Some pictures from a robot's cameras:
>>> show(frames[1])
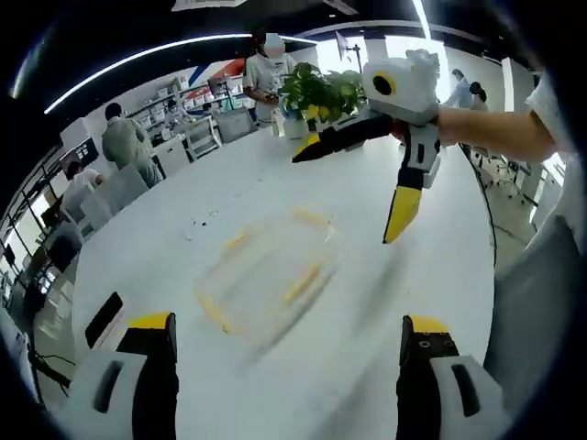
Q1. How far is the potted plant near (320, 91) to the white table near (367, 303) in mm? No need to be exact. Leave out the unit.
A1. 640

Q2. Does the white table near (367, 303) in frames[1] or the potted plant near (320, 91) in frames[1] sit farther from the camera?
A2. potted plant

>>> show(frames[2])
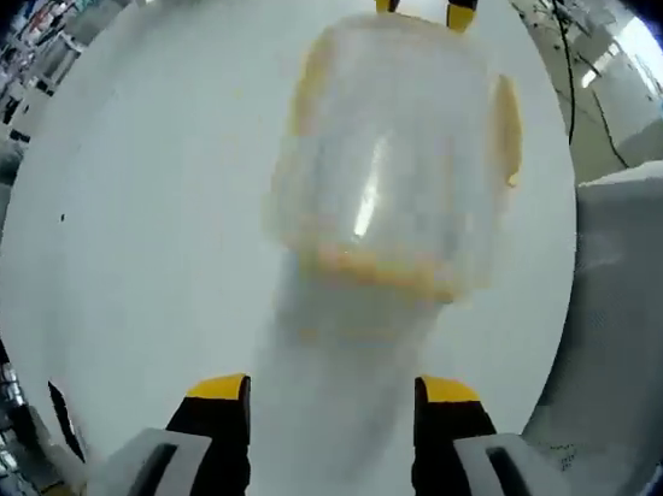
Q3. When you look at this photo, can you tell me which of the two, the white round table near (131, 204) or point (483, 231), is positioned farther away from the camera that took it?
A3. white round table near (131, 204)

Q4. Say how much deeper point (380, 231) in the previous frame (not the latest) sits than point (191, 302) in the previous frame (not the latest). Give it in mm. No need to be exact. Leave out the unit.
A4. 56

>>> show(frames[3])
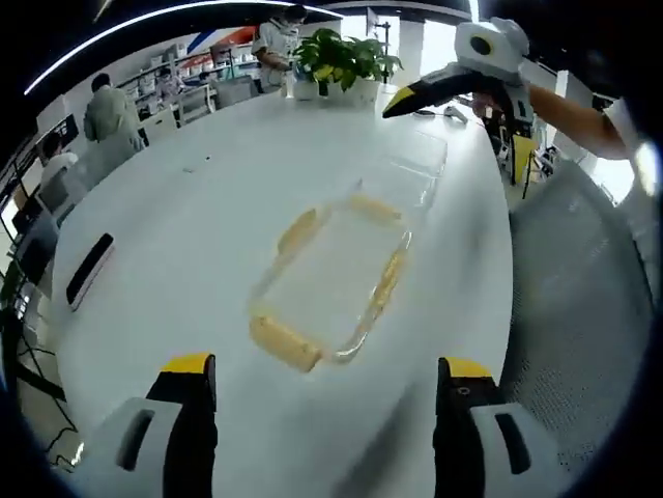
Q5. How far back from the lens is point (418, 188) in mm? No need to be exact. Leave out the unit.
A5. 300

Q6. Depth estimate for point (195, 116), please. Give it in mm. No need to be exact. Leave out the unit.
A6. 2129

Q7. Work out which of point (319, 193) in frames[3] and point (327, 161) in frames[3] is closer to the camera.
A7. point (319, 193) in frames[3]

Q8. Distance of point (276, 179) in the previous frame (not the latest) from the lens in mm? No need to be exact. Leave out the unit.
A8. 178

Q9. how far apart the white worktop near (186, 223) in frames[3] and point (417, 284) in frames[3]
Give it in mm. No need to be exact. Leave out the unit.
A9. 297

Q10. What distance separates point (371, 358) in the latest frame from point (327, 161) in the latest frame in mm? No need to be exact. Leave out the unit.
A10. 307

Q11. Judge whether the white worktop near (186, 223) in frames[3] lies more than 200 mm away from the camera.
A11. yes

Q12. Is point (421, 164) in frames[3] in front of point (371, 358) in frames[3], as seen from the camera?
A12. no

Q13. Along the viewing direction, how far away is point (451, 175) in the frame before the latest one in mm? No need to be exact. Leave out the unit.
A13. 169

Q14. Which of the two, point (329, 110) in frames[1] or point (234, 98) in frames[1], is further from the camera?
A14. point (234, 98) in frames[1]

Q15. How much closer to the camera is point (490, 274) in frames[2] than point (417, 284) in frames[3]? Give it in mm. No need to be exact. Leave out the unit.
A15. 40

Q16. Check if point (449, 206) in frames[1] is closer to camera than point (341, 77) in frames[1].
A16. yes

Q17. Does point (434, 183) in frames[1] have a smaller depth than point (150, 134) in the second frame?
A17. no

